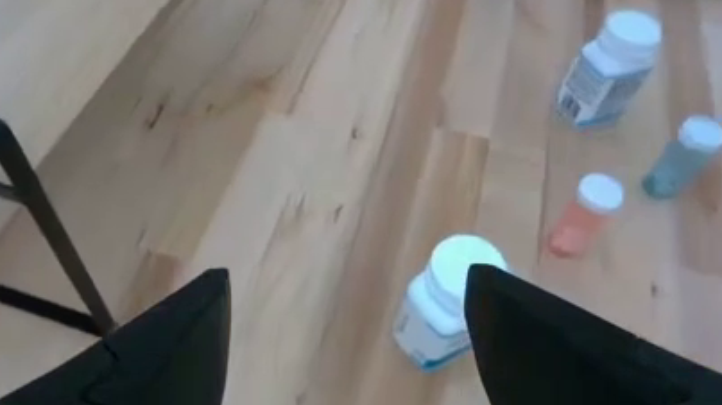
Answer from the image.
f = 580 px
Q: Looking at the white bottle at (617,60), how wide is it?
A) 0.037 metres B) 0.078 metres C) 0.054 metres D) 0.026 metres
A: C)
Q: With the gripper opened to 0.02 metres, will the small bottle at (701,140) fit between the fingers?
A) No B) Yes
A: A)
Q: How far away does the white bottle at (617,60) sit from the point where this was shot?
A) 0.210 metres B) 0.421 metres
A: B)
